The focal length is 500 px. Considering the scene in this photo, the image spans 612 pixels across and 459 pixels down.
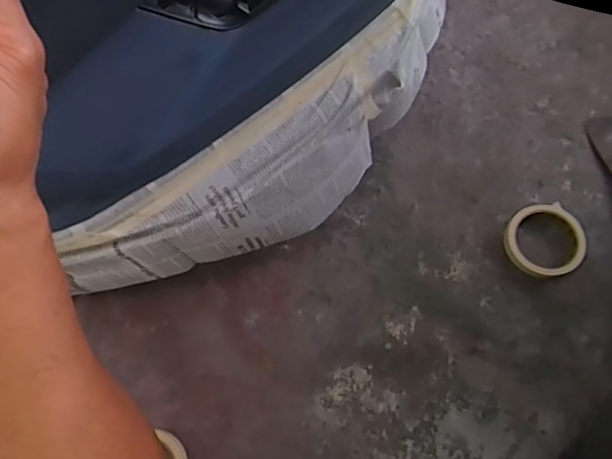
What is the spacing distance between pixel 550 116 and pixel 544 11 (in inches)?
7.49

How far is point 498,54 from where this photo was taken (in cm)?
74.7

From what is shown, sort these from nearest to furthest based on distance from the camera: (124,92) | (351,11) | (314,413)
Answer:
(124,92)
(351,11)
(314,413)

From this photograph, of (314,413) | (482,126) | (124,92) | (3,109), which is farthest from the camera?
(482,126)

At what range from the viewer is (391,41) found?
0.541 m

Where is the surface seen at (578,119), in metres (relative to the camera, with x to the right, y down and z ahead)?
(0.393, -0.158, 0.713)

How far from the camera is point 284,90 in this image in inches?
20.29

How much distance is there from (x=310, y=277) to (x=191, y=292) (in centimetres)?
15.9

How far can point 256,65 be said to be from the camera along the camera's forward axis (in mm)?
481

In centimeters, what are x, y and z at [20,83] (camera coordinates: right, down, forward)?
(-11.9, -6.1, 20.6)

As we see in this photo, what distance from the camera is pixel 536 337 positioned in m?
0.622

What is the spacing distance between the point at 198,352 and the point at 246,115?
0.313 meters

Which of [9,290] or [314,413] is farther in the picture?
[314,413]

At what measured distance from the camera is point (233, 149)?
504 mm

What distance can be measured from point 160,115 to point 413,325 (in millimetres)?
396

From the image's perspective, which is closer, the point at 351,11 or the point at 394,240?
the point at 351,11

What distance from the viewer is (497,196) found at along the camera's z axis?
0.676 metres

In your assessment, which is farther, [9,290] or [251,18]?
[251,18]

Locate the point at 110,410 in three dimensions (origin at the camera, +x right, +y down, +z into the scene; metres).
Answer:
(-0.097, 0.090, 0.246)

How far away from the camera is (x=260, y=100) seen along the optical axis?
1.648 ft

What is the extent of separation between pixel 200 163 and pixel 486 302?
1.317 ft

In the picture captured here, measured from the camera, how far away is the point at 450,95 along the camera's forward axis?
73.0 cm

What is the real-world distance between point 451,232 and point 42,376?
545 millimetres
